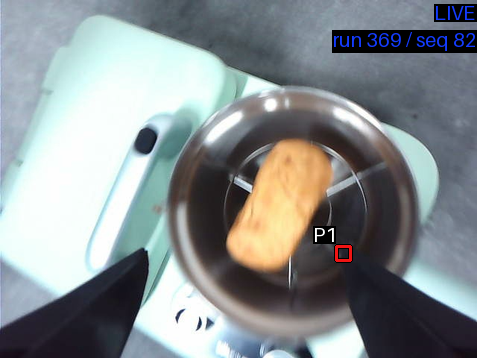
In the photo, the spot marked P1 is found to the right of the gripper.
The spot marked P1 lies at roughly 5 inches from the camera.
